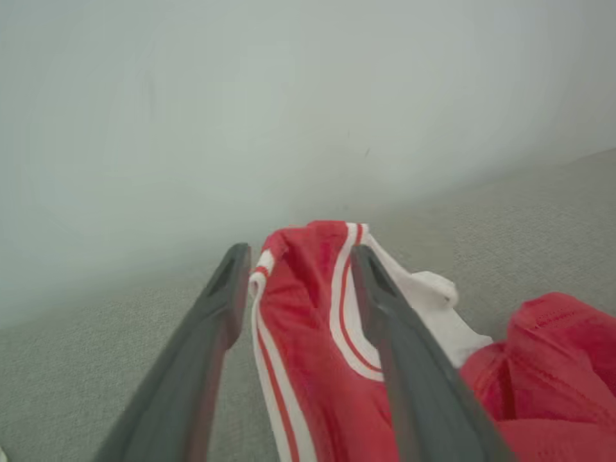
* **distance from camera to point (539, 245):** 321 mm
* **closer to viewer point (64, 391) vs point (278, 105):** point (64, 391)
* **point (85, 113) distance from viewpoint:** 308 mm
* **point (131, 31) depth value:** 290 mm
* **point (475, 252) z distance from camera:** 312 mm
* **camera-to-point (532, 96) distance:** 541 mm
